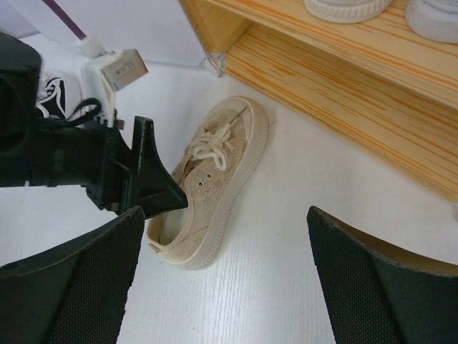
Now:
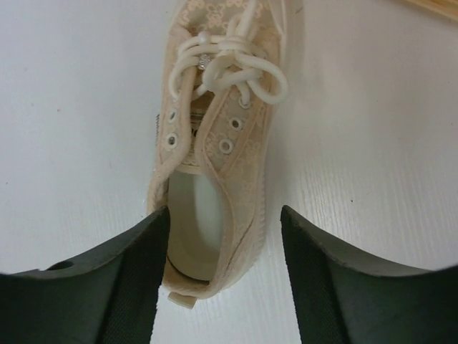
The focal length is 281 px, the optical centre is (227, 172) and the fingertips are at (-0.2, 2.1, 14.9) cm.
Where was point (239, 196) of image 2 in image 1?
[198, 210]
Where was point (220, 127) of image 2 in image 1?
[200, 174]
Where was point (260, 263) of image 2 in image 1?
[208, 272]
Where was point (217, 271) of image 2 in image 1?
[174, 241]
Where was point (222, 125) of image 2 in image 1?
[202, 174]
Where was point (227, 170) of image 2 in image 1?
[197, 195]
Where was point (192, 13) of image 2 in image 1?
[210, 122]
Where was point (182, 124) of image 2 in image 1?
[181, 168]
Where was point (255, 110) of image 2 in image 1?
[221, 173]
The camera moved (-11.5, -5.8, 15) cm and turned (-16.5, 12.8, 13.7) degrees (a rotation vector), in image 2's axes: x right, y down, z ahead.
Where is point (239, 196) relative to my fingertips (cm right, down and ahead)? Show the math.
Same point in image 1: (198, 210)
Lens distortion: small
Corrected for the turn = (198, 210) rotated by (16.5, -12.8, -13.7) degrees = (133, 143)
Parallax in x = 133 - 239 = -106 px
Pixels from centre = 133 - 227 = -94 px
Depth = (focal length × move right - pixels from centre × move ahead) / parallax = (281 × (-11.5) - (-94) × 15) / (-106) = (-3231.5 - (-1410)) / (-106) = -1821.5 / (-106) = 17.2 cm
Right of the camera = (x - centre x) × depth / focal length = (239 - 227) × 17.2 / 281 = 0.7 cm
Down from the camera = (y - centre y) × depth / focal length = (196 - 172) × 17.2 / 281 = 1.5 cm
From the fingertips = (right, down, depth) - fingertips = (0.7, 1.5, 17.2) - (-0.2, 2.1, 14.9) = (0.9, -0.6, 2.3) cm
If I closed now, would that point be between the fingertips? no
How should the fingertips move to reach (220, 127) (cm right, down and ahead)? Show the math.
Same point in image 1: (200, 174)
Lens distortion: small
Corrected for the turn = (200, 174) rotated by (16.5, -12.8, -13.7) degrees = (123, 105)
Parallax in x = 123 - 220 = -97 px
Pixels from centre = 123 - 227 = -104 px
Depth = (focal length × move right - pixels from centre × move ahead) / parallax = (281 × (-11.5) - (-104) × 15) / (-97) = (-3231.5 - (-1560)) / (-97) = -1671.5 / (-97) = 17.2 cm
Right of the camera = (x - centre x) × depth / focal length = (220 - 227) × 17.2 / 281 = -0.4 cm
Down from the camera = (y - centre y) × depth / focal length = (127 - 172) × 17.2 / 281 = -2.8 cm
From the fingertips = (right, down, depth) - fingertips = (-0.4, -2.8, 17.2) - (-0.2, 2.1, 14.9) = (-0.2, -4.9, 2.3) cm
If I closed now, would that point be between the fingertips? no
